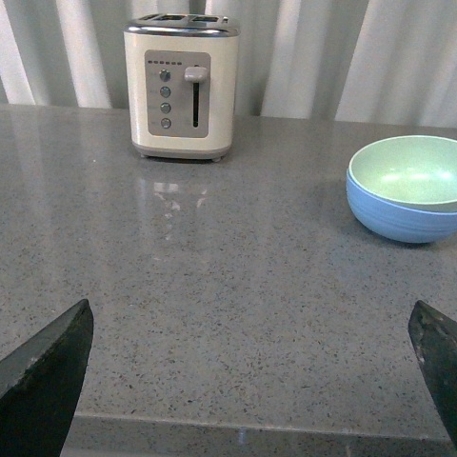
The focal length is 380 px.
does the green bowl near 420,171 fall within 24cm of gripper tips No.
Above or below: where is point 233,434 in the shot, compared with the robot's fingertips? Below.
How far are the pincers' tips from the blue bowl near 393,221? 32.0cm.
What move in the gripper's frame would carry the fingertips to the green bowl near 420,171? 23.5cm to the right / 8.8cm down / 34.0cm forward.
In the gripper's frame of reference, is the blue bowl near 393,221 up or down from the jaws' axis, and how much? 10.5cm down.
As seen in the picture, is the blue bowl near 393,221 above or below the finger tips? Above.
